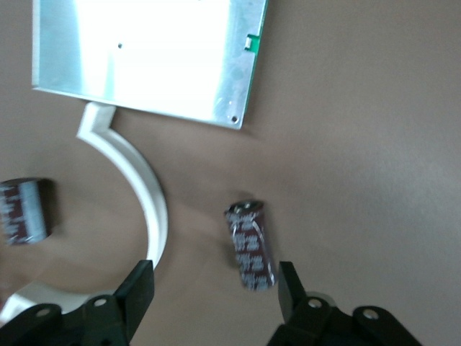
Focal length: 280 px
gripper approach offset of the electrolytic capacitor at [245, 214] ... 4 centimetres.
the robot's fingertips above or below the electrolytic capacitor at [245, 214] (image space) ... Below.
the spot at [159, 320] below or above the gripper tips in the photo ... Below.
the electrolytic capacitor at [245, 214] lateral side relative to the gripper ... Right.
